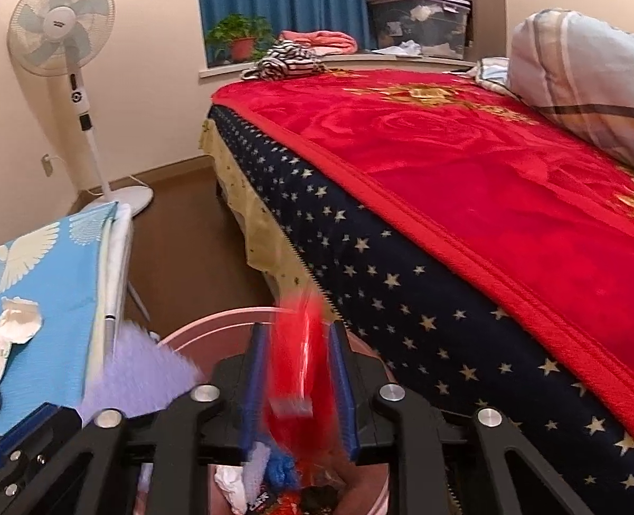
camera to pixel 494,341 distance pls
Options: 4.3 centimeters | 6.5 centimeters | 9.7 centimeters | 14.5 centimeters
14.5 centimeters
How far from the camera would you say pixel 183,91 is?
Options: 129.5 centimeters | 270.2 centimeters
129.5 centimeters
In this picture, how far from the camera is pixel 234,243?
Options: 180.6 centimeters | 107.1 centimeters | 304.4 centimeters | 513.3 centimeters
107.1 centimeters
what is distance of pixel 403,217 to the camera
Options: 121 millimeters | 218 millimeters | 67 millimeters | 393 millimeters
218 millimeters
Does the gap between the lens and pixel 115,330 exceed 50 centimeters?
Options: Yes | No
No
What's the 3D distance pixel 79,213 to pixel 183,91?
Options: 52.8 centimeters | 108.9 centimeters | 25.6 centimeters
108.9 centimeters
